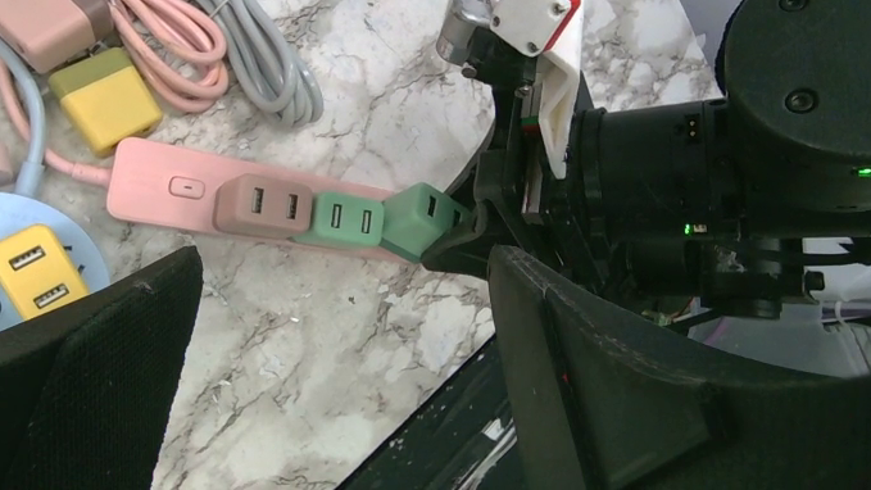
- Which of the green plug at [425, 213] or the brown adapter at [44, 8] survives longer if the picture is cropped upward from its bottom?
- the brown adapter
- From the camera's view, which side of the pink power strip at [168, 178] should I push, right or left, to slide it toward the green plug at [425, 213]?
- left
- Were the wrist camera rolled upside down about its lens axis, would the brown adapter at [44, 8] show up to the right or left of the green plug at [425, 213]?
- right
- If the camera were level and pointing due north, would the brown adapter at [44, 8] be toward the west or east?
- west
